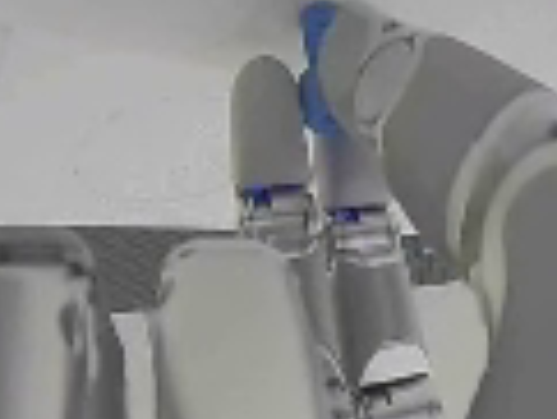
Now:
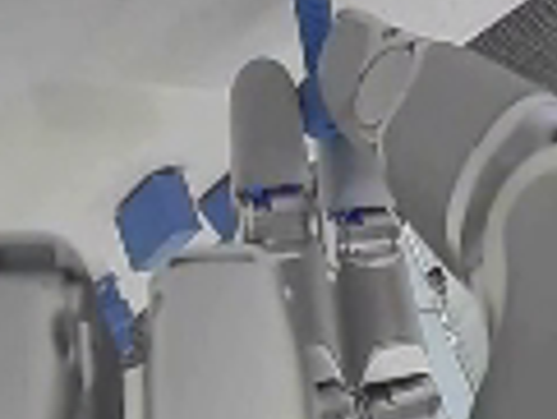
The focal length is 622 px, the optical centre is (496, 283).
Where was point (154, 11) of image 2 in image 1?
out of view
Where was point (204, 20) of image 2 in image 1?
out of view
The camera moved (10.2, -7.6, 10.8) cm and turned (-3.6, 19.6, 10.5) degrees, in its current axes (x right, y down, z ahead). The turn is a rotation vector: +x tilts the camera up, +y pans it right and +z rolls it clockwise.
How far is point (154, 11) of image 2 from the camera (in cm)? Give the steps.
Same point in image 1: out of view, so can't triangulate
Depth ≈ 10.0 cm
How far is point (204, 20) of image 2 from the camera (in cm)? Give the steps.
Same point in image 1: out of view, so can't triangulate
Depth ≈ 11.3 cm
